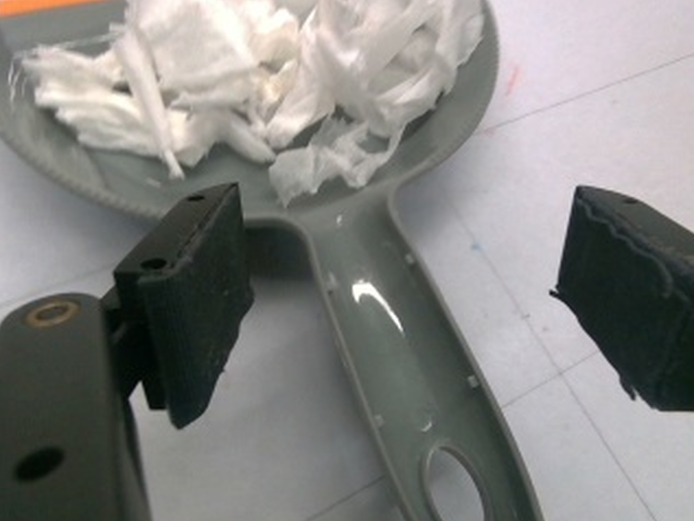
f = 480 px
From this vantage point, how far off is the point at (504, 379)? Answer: It's about 14 centimeters away.
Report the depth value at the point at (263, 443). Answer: It's about 13 centimeters away.
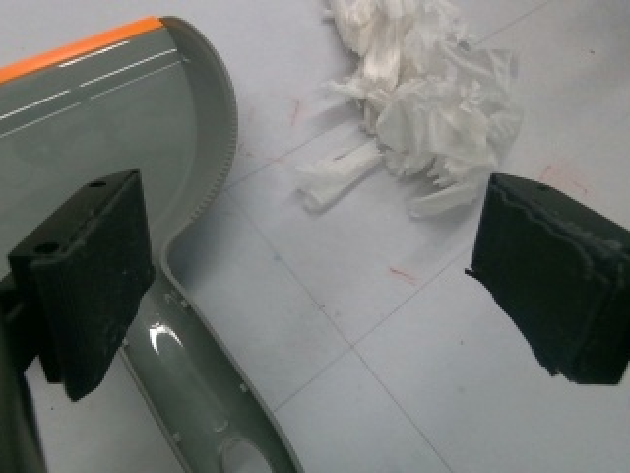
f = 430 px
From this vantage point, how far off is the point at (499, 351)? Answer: It's about 19 centimeters away.
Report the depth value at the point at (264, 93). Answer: It's about 23 centimeters away.
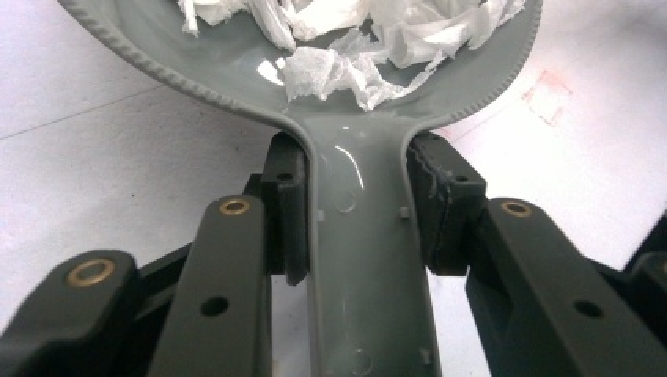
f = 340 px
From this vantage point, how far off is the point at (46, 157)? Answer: It's about 13 centimeters away.
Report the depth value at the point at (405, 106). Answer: It's about 11 centimeters away.
